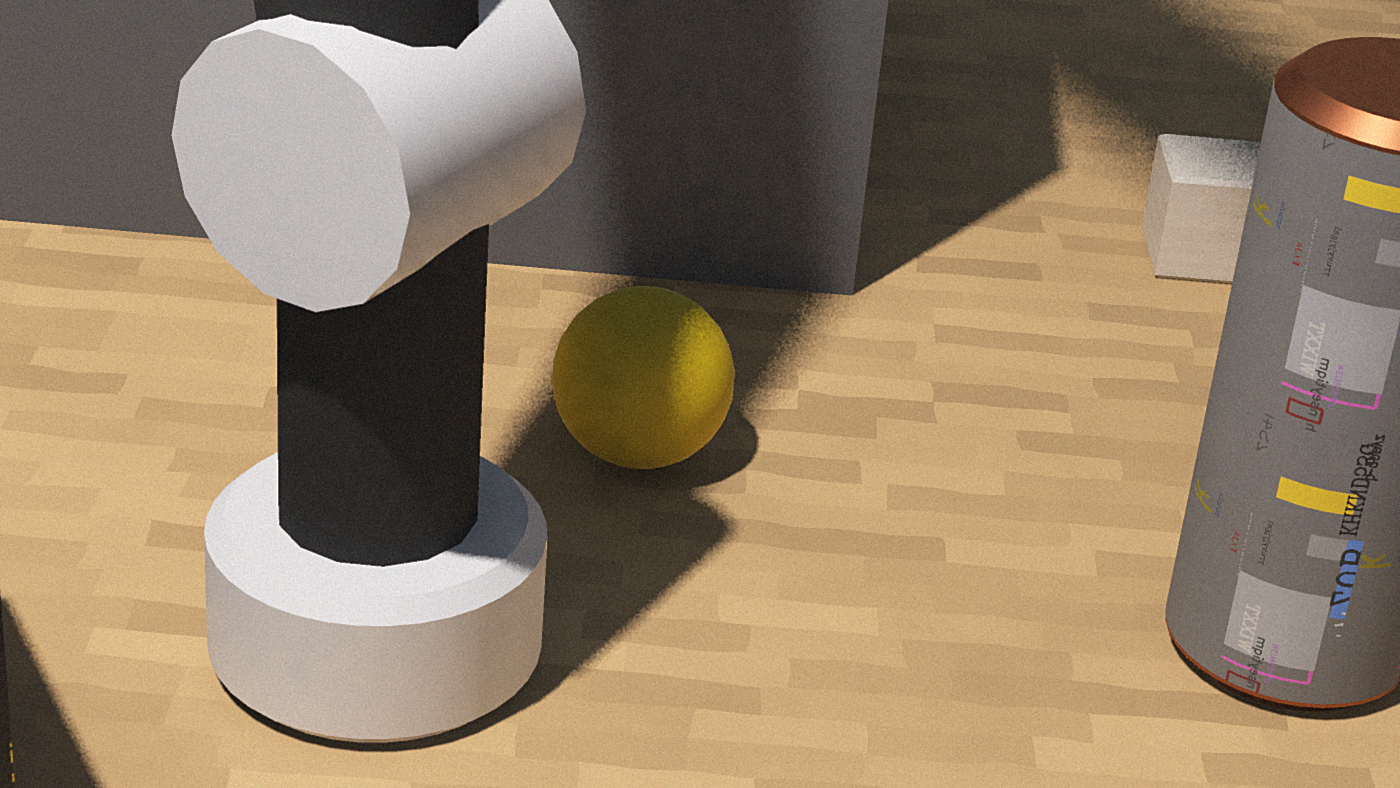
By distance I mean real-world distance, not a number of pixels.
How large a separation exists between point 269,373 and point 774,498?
5.16 inches

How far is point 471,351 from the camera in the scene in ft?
1.565

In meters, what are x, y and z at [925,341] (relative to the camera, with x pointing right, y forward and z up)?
(0.059, 0.660, 0.014)

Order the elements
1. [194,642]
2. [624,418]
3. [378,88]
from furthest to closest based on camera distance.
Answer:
[624,418] > [194,642] > [378,88]

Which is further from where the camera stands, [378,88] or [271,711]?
[271,711]

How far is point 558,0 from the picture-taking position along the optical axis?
2.103 ft

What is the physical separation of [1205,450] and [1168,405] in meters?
0.120

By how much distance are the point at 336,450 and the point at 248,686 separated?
54 millimetres

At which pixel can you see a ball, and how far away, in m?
[643,377], 0.566 m

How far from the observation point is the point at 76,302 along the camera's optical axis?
64.2 cm

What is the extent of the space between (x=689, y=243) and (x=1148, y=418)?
131 millimetres

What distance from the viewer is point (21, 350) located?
619 mm

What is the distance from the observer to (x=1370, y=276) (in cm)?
47.5

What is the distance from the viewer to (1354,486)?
1.629 ft

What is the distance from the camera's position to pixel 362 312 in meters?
0.460

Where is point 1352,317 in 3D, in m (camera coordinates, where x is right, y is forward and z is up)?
(0.125, 0.480, 0.015)

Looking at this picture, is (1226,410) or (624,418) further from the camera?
(624,418)

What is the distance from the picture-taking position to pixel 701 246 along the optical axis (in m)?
0.674
